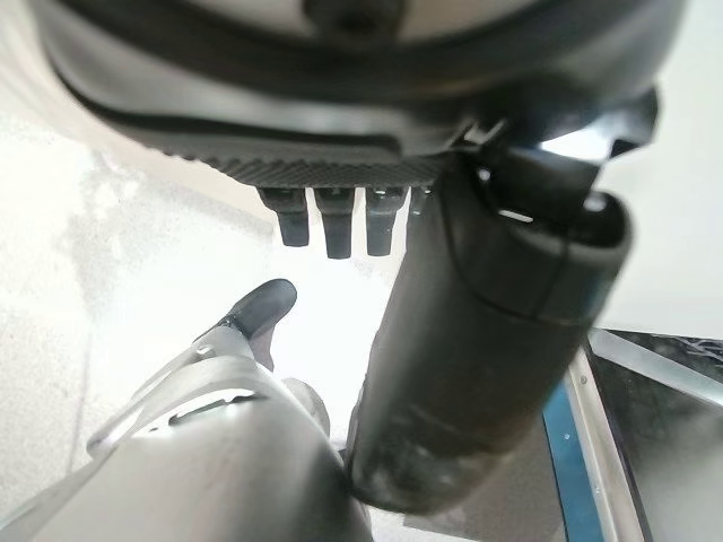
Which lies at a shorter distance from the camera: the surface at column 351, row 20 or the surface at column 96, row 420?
The surface at column 351, row 20.
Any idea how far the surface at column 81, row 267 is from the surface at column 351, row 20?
0.683 m.
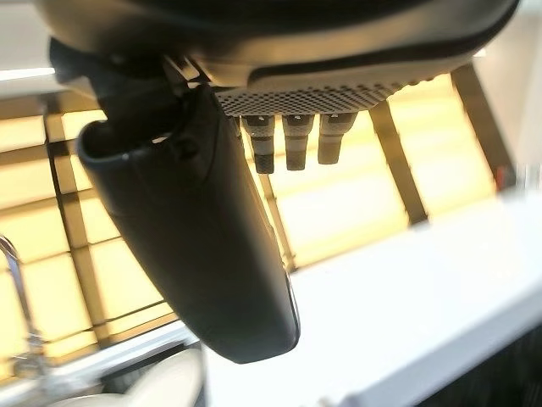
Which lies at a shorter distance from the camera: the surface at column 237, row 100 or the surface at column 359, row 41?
The surface at column 359, row 41.
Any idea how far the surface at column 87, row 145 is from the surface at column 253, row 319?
0.065 m.
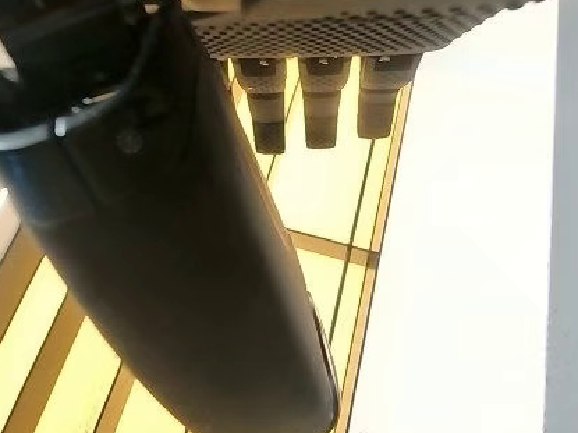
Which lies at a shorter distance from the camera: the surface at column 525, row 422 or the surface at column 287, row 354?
The surface at column 287, row 354.
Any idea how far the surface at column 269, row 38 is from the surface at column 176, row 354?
0.056 m.
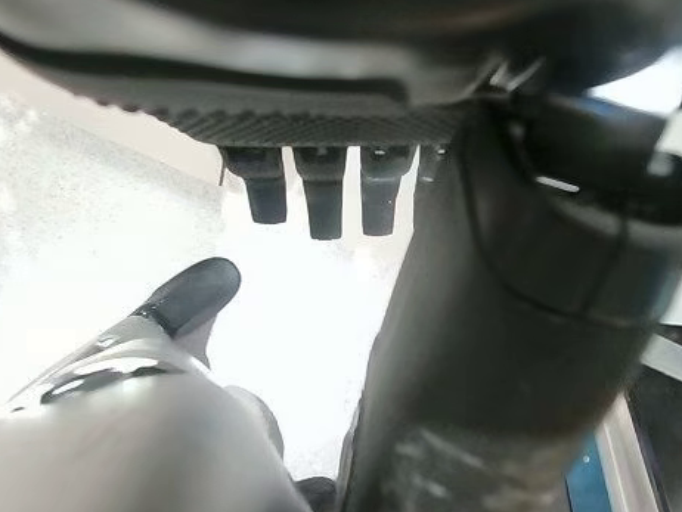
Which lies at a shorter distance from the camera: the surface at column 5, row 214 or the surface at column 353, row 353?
The surface at column 5, row 214.
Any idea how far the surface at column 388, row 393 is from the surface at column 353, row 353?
0.641 m.
